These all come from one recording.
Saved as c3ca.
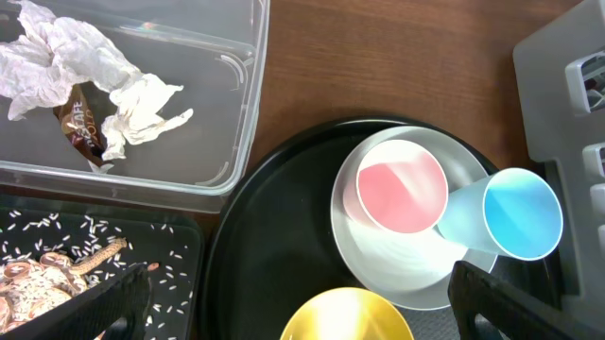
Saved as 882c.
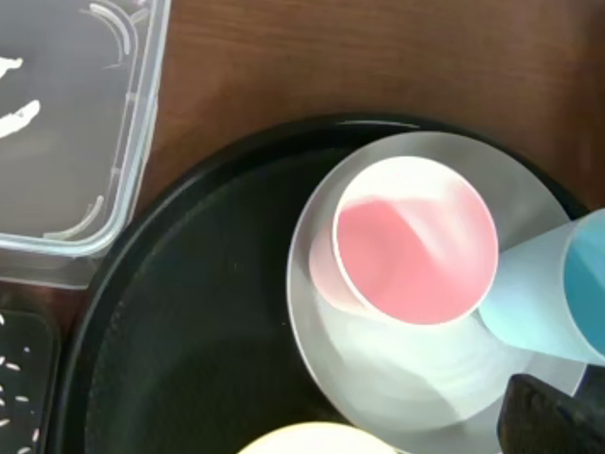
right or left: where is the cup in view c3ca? right
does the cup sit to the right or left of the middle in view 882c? right
